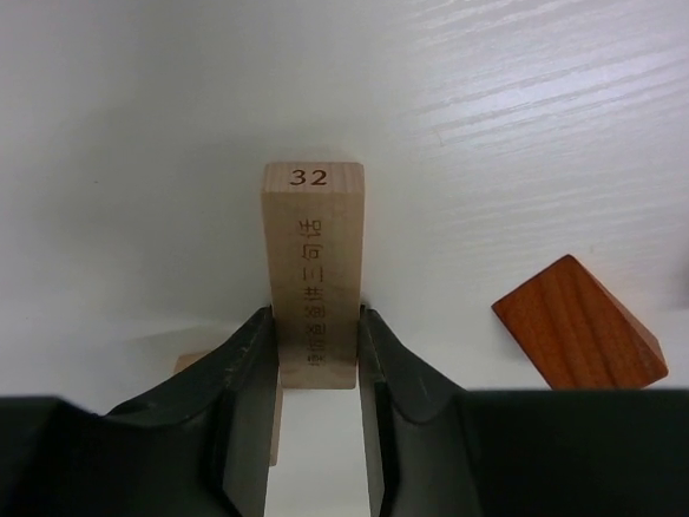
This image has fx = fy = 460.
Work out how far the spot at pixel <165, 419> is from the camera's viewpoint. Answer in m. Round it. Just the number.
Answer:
0.06
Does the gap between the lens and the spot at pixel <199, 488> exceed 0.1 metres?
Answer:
no
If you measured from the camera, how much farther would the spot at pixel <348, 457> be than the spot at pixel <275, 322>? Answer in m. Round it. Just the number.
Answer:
0.07
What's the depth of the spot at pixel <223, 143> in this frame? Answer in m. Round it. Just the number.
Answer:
0.11
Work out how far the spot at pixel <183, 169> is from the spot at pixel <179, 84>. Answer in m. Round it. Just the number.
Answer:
0.02
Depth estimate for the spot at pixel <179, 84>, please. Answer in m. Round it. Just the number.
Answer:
0.10
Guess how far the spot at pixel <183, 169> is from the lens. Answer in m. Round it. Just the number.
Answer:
0.12
